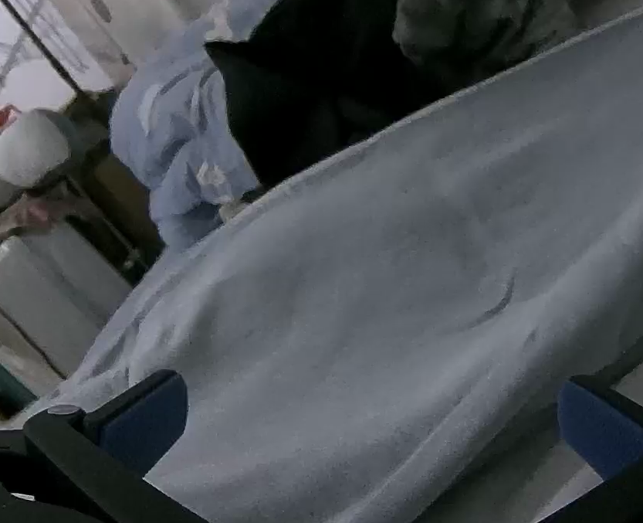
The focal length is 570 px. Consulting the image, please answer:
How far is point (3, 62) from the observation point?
1751 millimetres

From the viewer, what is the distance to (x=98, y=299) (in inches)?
55.04

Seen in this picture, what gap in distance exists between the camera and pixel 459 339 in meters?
0.292

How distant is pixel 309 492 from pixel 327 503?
11 millimetres

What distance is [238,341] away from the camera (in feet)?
1.206

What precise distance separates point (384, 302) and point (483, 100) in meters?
0.154

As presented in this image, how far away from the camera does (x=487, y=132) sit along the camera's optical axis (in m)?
0.356

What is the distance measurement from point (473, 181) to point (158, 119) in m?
0.747

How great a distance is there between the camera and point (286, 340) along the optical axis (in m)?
0.354

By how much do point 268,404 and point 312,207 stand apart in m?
0.130

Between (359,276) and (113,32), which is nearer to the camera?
(359,276)

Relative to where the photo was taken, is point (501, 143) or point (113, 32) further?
point (113, 32)

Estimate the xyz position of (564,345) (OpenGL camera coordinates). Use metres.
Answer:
(0.095, -0.034, -0.211)

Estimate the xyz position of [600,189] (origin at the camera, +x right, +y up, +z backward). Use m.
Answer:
(0.157, 0.040, -0.298)

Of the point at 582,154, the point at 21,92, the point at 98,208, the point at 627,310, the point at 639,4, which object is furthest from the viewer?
the point at 21,92

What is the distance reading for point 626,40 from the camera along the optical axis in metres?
0.337

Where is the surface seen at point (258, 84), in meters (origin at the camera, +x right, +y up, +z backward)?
(-0.065, 0.176, -0.559)

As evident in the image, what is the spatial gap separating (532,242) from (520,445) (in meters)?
0.121

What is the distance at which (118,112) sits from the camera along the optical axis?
1.131 metres

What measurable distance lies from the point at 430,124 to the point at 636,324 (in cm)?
21.3

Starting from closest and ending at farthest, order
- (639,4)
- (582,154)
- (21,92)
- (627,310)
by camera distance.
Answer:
(627,310) < (582,154) < (639,4) < (21,92)

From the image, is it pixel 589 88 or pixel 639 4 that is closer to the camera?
pixel 589 88

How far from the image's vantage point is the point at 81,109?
1534 mm
